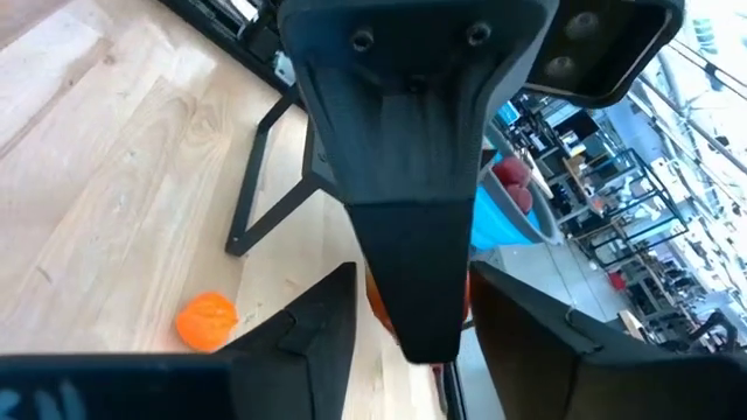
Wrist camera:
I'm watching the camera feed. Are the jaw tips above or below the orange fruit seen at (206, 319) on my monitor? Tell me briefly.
In the shot, the jaw tips are above the orange fruit seen at (206, 319).

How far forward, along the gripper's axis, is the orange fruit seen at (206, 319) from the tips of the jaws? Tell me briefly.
The orange fruit seen at (206, 319) is 135 mm ahead.

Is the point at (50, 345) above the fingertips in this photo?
No.

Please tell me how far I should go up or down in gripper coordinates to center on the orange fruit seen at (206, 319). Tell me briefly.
Shift 115 mm down.

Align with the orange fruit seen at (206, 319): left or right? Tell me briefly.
Pretty sure it's left.

